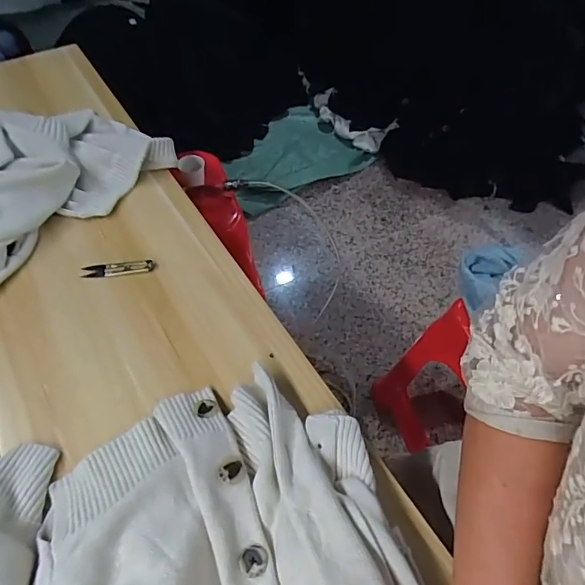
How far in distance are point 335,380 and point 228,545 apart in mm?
936

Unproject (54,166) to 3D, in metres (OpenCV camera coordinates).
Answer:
(-0.353, -0.187, 0.673)

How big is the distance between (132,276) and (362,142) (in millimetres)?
1514

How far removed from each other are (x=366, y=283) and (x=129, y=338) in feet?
3.512

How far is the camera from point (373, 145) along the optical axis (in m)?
1.923

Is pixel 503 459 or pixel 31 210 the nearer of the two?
pixel 503 459

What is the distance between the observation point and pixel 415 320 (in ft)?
4.834

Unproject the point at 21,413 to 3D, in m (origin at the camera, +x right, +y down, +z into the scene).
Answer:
(-0.324, 0.144, 0.543)

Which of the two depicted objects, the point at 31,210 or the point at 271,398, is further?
the point at 31,210

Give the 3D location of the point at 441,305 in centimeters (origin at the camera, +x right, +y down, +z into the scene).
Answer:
(49.9, 4.3, 152.3)

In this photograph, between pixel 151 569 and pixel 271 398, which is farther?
pixel 271 398

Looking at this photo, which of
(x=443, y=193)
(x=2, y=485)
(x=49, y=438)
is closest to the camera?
(x=2, y=485)

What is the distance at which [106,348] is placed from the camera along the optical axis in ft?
1.966

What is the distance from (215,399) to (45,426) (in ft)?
0.668

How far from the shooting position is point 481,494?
1.056 feet

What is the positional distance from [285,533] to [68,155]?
2.016 feet

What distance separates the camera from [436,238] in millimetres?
1680

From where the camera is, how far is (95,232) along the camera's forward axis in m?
0.696

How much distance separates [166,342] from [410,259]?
1199 mm

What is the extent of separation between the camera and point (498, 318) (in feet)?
1.059

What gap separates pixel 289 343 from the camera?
1.982ft

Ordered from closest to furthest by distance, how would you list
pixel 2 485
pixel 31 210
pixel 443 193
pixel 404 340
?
pixel 2 485 < pixel 31 210 < pixel 404 340 < pixel 443 193

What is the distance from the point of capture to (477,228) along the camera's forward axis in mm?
1709
